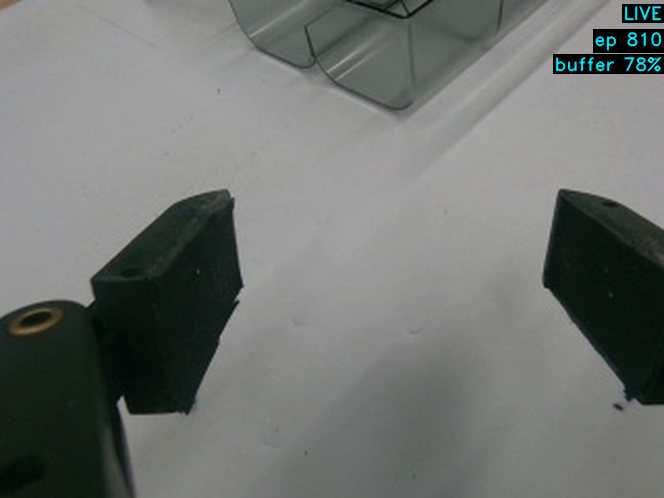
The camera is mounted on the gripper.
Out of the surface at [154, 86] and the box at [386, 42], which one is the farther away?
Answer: surface at [154, 86]
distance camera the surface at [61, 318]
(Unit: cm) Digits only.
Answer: 7.4
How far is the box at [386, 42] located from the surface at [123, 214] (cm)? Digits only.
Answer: 12.4
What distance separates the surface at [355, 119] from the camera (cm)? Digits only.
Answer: 19.6
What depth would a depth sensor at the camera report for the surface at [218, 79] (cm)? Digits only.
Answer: 23.5
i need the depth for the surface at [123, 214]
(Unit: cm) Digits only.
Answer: 18.9
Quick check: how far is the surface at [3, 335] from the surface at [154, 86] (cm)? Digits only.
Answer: 20.3
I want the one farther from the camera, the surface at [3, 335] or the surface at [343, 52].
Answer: surface at [343, 52]
